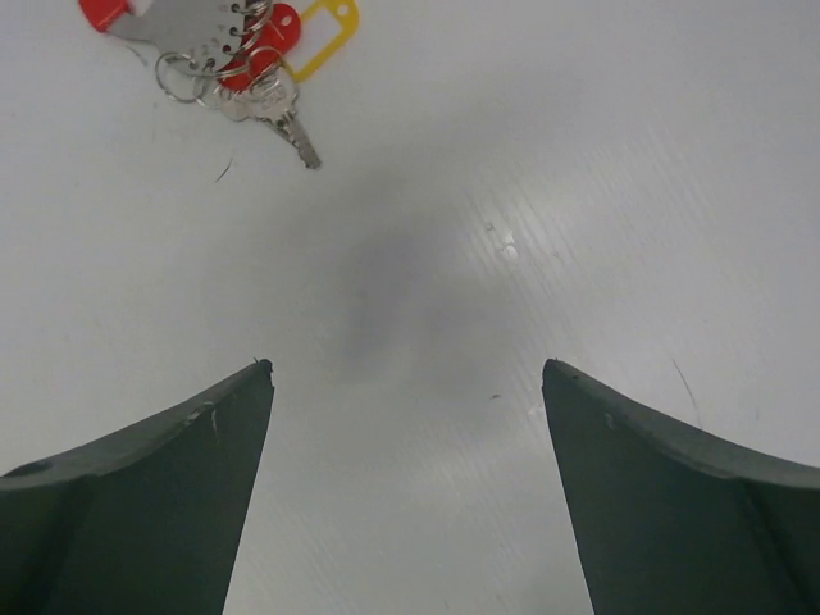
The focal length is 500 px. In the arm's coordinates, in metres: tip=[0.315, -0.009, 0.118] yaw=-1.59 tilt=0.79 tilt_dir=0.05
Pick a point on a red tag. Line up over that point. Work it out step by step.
Red tag: pixel (283, 31)
Where the gripper would land: (424, 330)
Gap right in the picture ≈ -0.065 m
Gap up in the picture ≈ 0.141 m
Picture right, in the arm's axes = (cos(yaw), sin(yaw)) = (cos(-1.59), sin(-1.59)) = (-0.019, -1.000)
Picture up, in the arm's axes = (-sin(yaw), cos(yaw)) = (1.000, -0.019)
Move = gap right × picture right + gap up × picture up = -0.065 × (-0.019, -1.000) + 0.141 × (1.000, -0.019) = (0.142, 0.062) m
Goal = tip + move = (0.315, -0.009) + (0.142, 0.062) = (0.457, 0.053) m
Distance to move = √(0.142² + 0.062²) = 0.155 m
Already lined up (within 0.02 m)? 0.155 ≥ 0.02, so no
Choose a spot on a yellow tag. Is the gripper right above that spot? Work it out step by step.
Yellow tag: pixel (331, 19)
Where the gripper would land: (424, 330)
Gap right in the picture ≈ -0.042 m
Gap up in the picture ≈ 0.145 m
Picture right, in the arm's axes = (cos(yaw), sin(yaw)) = (cos(-1.59), sin(-1.59)) = (-0.019, -1.000)
Picture up, in the arm's axes = (-sin(yaw), cos(yaw)) = (1.000, -0.019)
Move = gap right × picture right + gap up × picture up = -0.042 × (-0.019, -1.000) + 0.145 × (1.000, -0.019) = (0.146, 0.039) m
Goal = tip + move = (0.315, -0.009) + (0.146, 0.039) = (0.461, 0.030) m
Distance to move = √(0.146² + 0.039²) = 0.151 m
Lined up (within 0.02 m)? 0.151 ≥ 0.02, so no
